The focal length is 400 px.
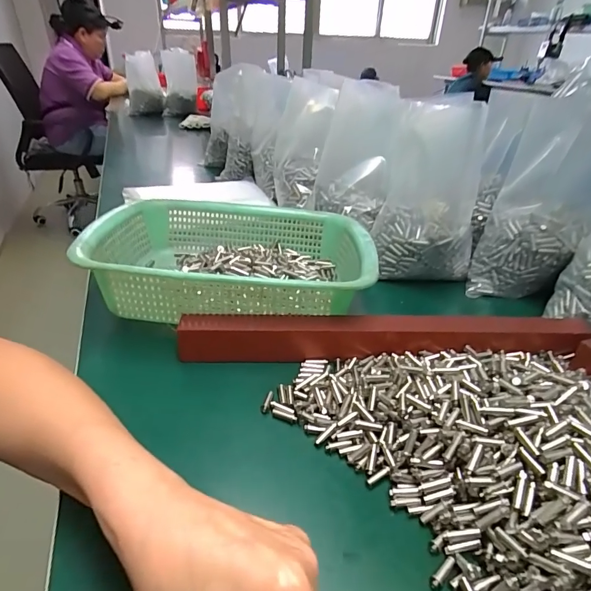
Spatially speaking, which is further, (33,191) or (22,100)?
(33,191)

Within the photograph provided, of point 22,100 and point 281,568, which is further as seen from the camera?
point 22,100

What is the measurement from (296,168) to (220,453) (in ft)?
1.708

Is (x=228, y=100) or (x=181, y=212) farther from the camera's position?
(x=228, y=100)

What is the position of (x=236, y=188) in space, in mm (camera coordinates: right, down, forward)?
(-119, -215, 810)

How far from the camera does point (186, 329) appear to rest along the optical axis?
1.179ft

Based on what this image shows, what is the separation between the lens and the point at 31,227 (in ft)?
8.129

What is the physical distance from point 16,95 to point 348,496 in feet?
8.070

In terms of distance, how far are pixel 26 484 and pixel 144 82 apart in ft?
4.956

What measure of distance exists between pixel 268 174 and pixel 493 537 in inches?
27.71

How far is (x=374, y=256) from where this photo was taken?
0.417 m

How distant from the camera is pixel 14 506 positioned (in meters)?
0.424

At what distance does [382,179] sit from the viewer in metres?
0.593

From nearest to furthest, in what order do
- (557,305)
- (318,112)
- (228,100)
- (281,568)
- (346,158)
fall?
1. (281,568)
2. (557,305)
3. (346,158)
4. (318,112)
5. (228,100)

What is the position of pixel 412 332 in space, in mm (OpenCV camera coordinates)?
(110, 35, 379)

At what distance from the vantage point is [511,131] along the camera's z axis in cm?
52.5

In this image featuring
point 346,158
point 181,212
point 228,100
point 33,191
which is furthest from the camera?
point 33,191

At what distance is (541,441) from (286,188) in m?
0.553

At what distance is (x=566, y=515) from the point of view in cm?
21.4

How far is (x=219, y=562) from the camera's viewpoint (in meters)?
0.168

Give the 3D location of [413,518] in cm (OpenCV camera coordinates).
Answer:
(7.6, 14.4, 25.8)

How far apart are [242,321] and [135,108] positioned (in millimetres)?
1603

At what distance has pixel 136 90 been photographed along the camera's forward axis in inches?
62.32
